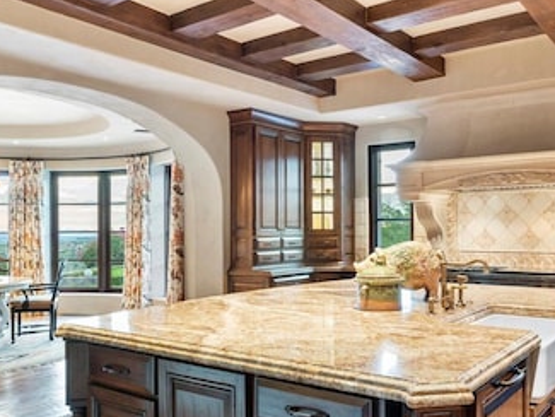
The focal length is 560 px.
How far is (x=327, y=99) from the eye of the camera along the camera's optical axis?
19.4ft

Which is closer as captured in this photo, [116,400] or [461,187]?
[116,400]

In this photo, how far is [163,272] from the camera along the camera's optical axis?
8042 millimetres

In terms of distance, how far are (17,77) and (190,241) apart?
2.51m

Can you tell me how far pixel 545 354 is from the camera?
2.10m

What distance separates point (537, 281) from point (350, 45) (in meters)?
2.49

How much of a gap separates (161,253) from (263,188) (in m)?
2.85

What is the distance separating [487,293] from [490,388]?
171 centimetres

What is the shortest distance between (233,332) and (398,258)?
37.8 inches

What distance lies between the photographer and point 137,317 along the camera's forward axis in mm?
2517

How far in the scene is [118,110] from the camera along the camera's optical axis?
519 cm

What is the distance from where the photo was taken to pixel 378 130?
6356mm

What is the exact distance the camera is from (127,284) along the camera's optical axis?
327 inches

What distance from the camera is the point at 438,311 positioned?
2.51m

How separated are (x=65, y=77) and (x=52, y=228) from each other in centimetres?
527

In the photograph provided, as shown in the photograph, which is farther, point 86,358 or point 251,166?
point 251,166

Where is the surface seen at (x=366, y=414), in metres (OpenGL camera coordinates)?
(0.25, -0.57, -1.50)

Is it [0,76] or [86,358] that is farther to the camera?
[0,76]

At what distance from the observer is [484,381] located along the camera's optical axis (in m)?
1.46

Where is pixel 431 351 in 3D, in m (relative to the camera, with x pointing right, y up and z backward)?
(0.49, -0.46, -1.73)

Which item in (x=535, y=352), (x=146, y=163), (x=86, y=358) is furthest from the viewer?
(x=146, y=163)

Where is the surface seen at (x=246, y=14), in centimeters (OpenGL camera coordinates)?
(-19, 127, -381)

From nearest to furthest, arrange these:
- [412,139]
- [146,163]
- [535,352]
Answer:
[535,352] → [412,139] → [146,163]
